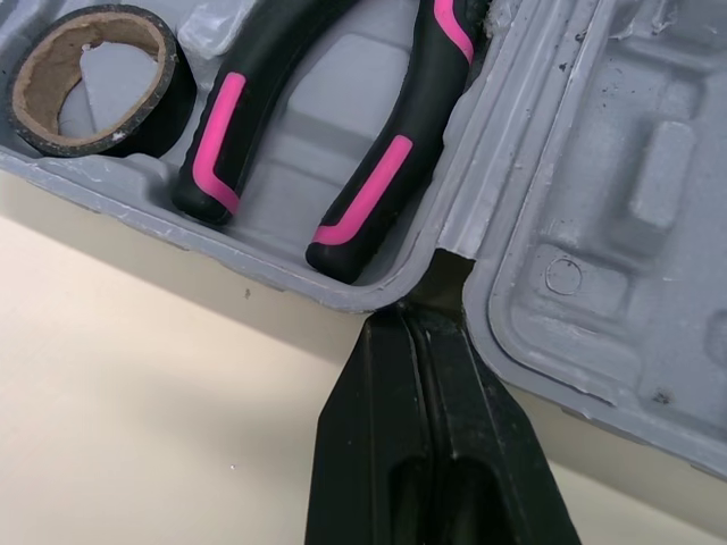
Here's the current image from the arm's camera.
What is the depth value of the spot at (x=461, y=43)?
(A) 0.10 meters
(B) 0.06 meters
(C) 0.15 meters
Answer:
A
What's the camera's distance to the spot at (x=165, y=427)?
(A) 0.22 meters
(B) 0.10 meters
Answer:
B
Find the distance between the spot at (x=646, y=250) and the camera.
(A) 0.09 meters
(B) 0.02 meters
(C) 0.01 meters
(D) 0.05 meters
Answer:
A
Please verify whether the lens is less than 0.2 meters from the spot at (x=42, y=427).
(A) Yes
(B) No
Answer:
A
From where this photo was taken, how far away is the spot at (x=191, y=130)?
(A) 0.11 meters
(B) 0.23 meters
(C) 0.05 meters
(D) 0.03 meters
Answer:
A
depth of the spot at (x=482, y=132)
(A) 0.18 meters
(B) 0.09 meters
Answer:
B
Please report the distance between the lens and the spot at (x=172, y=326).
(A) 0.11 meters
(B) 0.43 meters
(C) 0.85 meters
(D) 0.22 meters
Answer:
A
